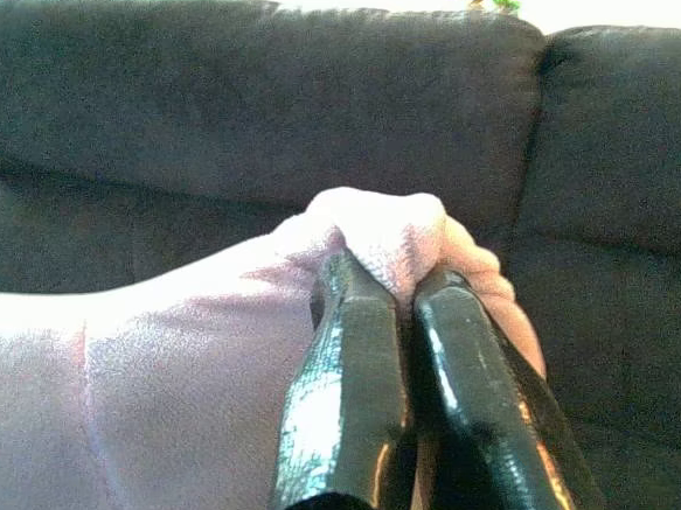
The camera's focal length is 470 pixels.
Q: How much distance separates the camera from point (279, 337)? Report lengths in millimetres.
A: 106 millimetres.
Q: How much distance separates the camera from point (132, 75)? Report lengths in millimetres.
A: 444 millimetres.
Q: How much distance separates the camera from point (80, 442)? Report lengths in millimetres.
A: 100 millimetres.
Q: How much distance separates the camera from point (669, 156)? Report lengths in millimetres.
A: 420 millimetres.
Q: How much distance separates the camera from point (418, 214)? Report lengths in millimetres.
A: 92 millimetres.
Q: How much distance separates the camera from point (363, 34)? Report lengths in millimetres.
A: 425 millimetres.
